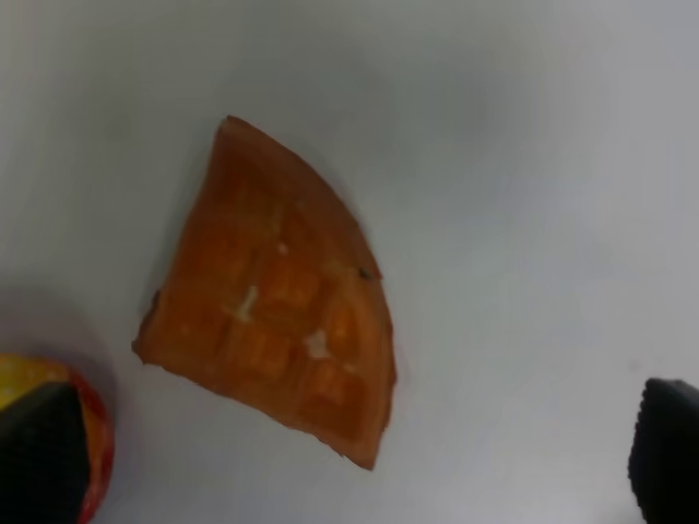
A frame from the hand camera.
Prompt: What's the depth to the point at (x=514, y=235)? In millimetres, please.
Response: 215

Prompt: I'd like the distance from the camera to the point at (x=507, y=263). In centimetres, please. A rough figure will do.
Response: 22

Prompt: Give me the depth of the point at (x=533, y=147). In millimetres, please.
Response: 215

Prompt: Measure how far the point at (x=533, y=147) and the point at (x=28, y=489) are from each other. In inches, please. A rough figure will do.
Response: 7

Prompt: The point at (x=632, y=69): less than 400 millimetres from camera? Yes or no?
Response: Yes.

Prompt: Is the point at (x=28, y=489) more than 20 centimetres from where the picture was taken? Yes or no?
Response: No.

